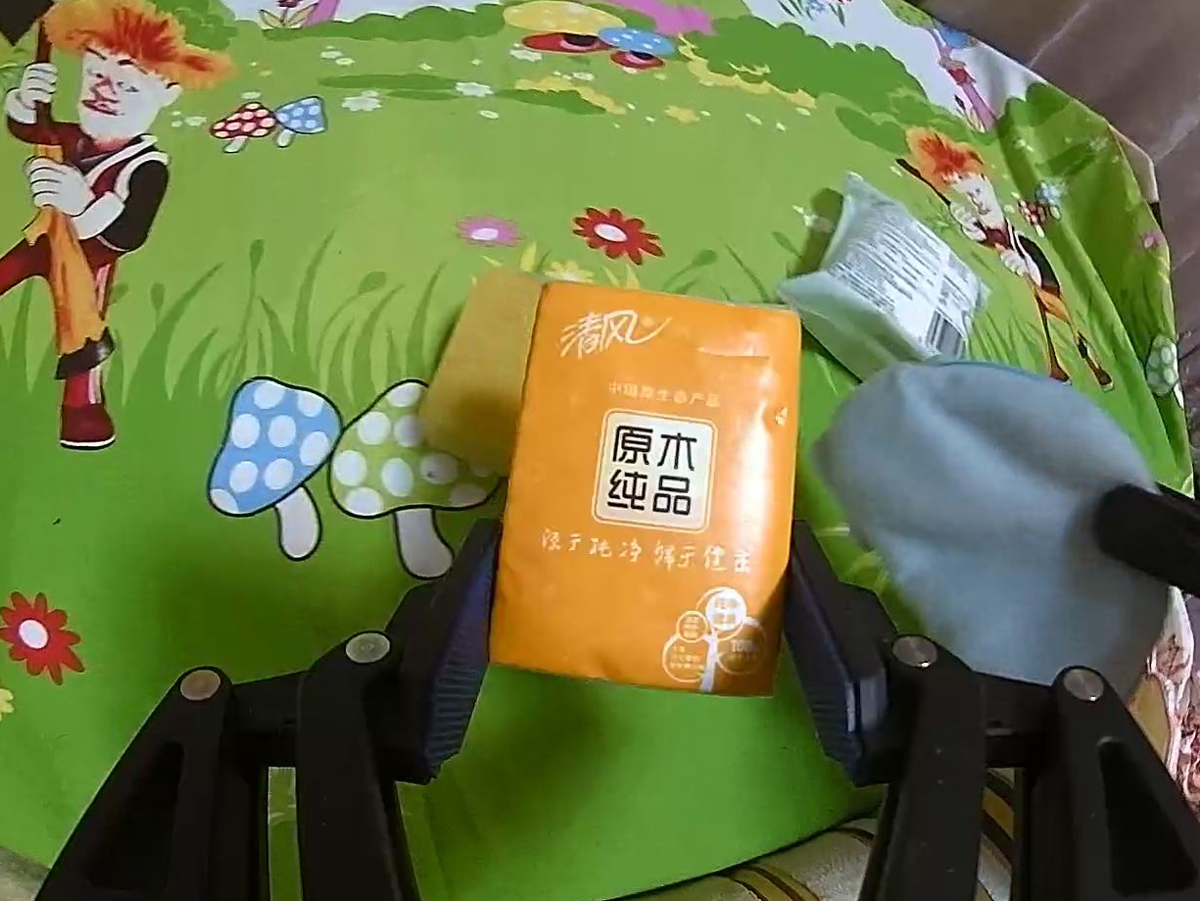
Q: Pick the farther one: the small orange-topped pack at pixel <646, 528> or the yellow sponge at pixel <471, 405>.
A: The yellow sponge
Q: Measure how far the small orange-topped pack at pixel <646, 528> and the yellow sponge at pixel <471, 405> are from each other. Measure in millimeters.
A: About 91 millimeters
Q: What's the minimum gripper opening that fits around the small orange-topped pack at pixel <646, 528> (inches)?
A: About 2.0 inches
